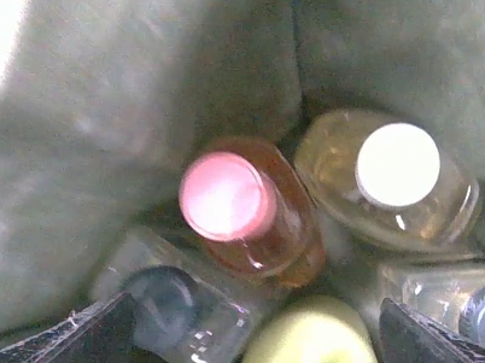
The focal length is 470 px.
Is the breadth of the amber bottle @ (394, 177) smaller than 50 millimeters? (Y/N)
N.
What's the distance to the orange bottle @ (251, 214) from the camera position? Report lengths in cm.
16.4 centimeters.
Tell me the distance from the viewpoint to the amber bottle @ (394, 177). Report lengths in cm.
17.8 centimeters.
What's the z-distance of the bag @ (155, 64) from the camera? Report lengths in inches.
5.0 inches.
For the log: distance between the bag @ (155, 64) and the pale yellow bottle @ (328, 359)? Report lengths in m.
0.165 meters.
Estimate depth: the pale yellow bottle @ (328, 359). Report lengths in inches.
9.3 inches.
